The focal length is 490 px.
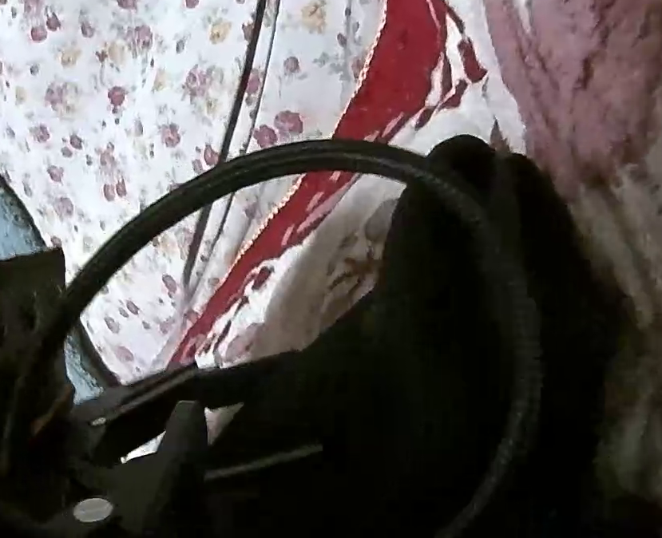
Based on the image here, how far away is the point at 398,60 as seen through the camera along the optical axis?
0.330m

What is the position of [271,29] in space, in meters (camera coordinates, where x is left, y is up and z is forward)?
(0.048, 0.204, 0.383)

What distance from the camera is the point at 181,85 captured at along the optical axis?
1.472 feet

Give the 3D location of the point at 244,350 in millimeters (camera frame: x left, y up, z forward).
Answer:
(54, -51, 305)

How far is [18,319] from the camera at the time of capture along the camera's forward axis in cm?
15.2

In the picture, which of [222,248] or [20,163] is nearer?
[222,248]

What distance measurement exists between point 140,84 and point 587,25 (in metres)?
0.512

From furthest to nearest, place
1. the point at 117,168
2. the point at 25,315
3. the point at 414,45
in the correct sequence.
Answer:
the point at 117,168 > the point at 414,45 > the point at 25,315

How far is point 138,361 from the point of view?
66.7 centimetres

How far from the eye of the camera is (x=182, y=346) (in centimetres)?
57.4

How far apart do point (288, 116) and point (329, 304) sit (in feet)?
0.801

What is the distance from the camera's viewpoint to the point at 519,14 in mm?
107

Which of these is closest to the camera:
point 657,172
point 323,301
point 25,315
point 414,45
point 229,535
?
point 657,172

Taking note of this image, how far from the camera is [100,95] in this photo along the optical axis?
50.8 cm

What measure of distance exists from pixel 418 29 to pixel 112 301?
1.708 ft

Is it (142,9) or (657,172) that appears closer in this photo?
(657,172)

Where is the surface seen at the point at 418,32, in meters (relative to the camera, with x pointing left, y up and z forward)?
(-0.060, 0.158, 0.299)

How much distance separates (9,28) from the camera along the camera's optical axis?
1.534 feet

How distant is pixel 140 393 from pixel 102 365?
566 millimetres

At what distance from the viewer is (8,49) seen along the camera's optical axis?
48.4cm

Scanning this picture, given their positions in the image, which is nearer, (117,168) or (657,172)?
(657,172)

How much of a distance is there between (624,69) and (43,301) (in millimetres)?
203

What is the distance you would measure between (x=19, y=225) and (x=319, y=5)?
0.549 meters
